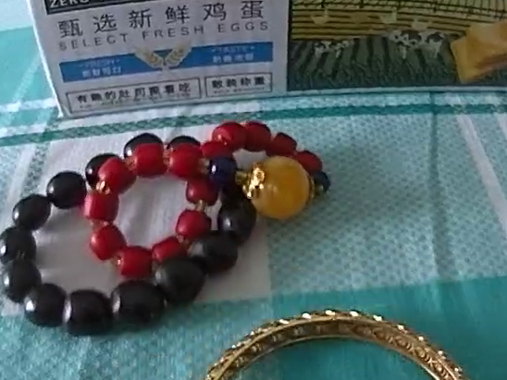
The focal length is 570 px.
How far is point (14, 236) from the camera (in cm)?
14.3
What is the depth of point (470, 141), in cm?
19.7
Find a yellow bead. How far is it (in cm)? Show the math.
Pixel: (281, 190)
Opposite edges: (263, 160), (295, 215)
Size in pixels = √((295 − 263)² + (215 − 160)²) = 64 px
Real size ≈ 1.7 cm
Depth = focal length × real size ÷ size in pixels = 570 × 1.7 ÷ 64 = 15.1 cm
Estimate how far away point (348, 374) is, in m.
0.136
